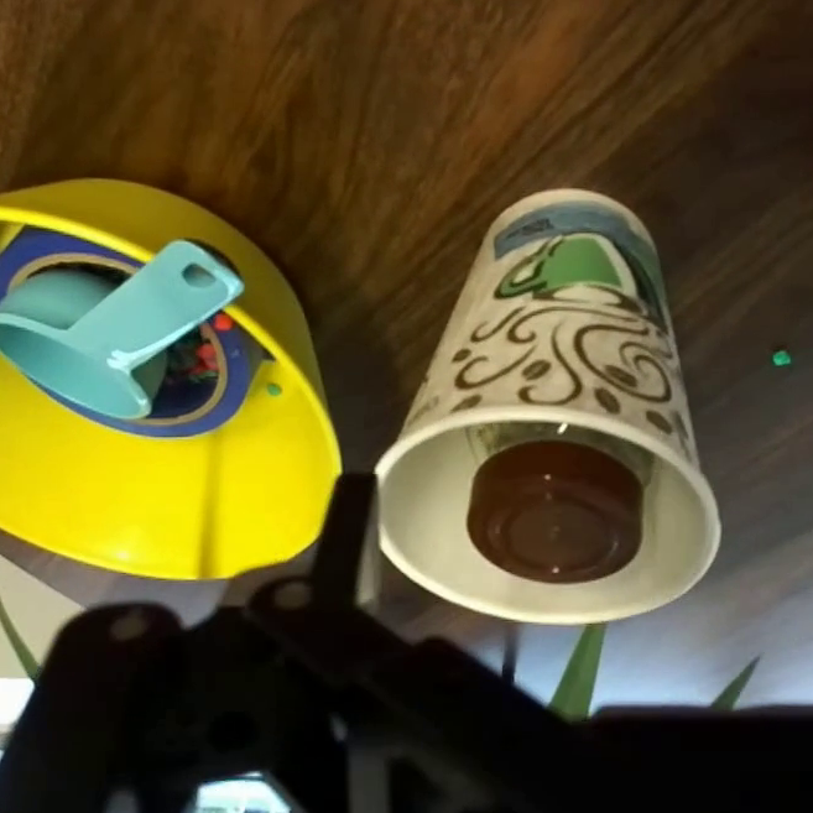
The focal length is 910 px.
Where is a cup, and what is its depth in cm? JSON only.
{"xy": [574, 335], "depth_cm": 22.6}
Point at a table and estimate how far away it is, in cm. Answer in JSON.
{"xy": [407, 71], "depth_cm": 26.8}
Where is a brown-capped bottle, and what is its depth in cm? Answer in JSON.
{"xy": [557, 512], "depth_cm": 22.0}
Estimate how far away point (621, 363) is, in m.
0.222
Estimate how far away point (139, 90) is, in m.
0.287
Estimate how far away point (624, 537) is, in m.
0.223
